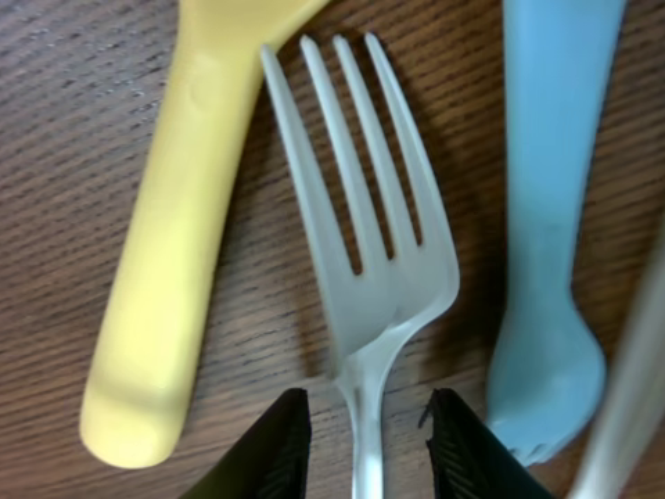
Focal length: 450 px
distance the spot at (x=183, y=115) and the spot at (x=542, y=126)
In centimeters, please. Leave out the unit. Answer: 5.7
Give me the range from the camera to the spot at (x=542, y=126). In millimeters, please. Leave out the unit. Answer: 72
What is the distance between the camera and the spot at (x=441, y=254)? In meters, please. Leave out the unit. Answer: 0.083
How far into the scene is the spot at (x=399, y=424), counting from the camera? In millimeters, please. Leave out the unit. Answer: 112
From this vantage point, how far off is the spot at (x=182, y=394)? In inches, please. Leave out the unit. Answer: 4.0
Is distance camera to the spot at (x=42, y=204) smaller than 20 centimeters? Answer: yes
